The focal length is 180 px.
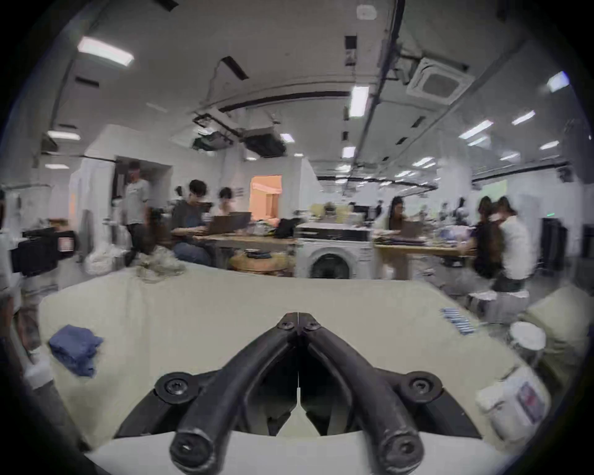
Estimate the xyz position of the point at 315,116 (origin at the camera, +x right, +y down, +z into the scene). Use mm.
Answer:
(772, -5085, 6226)

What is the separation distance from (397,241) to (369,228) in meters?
0.26

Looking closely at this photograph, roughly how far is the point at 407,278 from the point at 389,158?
26.038 feet

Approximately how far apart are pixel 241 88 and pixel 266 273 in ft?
18.01

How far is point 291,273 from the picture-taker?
1.62 m

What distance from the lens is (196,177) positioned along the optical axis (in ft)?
16.38

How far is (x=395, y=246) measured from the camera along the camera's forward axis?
3.984 feet

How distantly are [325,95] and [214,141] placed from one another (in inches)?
153.38

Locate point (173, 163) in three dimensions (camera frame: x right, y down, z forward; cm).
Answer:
(-360.1, -218.1, 402.1)

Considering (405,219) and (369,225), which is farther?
(405,219)

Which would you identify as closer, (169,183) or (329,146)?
(169,183)

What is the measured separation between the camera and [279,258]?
6.624 ft

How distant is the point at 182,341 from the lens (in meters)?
0.39

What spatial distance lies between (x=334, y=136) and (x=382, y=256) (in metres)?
7.80

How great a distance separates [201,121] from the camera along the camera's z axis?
4079 millimetres

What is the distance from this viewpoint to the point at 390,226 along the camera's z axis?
195.5cm

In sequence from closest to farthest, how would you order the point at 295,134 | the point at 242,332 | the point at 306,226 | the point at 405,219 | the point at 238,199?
1. the point at 242,332
2. the point at 306,226
3. the point at 405,219
4. the point at 238,199
5. the point at 295,134

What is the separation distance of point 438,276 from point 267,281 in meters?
3.05

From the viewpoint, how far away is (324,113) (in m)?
5.97

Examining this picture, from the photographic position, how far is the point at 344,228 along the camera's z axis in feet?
4.36

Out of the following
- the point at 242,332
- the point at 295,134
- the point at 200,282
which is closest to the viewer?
the point at 242,332

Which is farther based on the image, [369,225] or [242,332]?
[369,225]

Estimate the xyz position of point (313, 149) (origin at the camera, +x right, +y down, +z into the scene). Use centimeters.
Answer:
(76.7, -415.0, 762.6)
